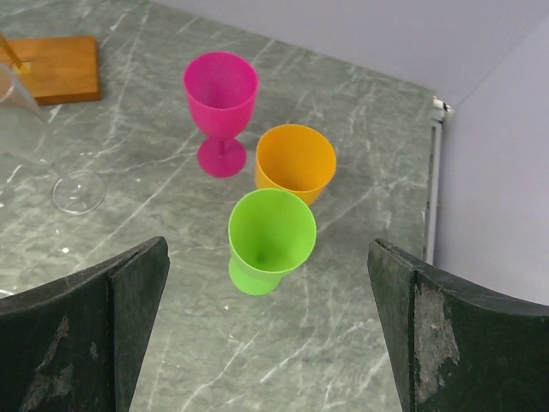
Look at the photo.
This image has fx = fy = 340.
A straight line from the surface at (527, 122) to the surface at (192, 382) would be 0.53 m long.
Of the surface at (455, 229) and the surface at (482, 396), the one with the larger depth is the surface at (455, 229).
Of the surface at (38, 326) and the surface at (527, 122), the more remote from the camera is the surface at (527, 122).
The surface at (457, 312) lies at roughly 0.08 m from the camera.
The segment joining the surface at (457, 312) and the surface at (482, 396) has a length of 0.02 m.
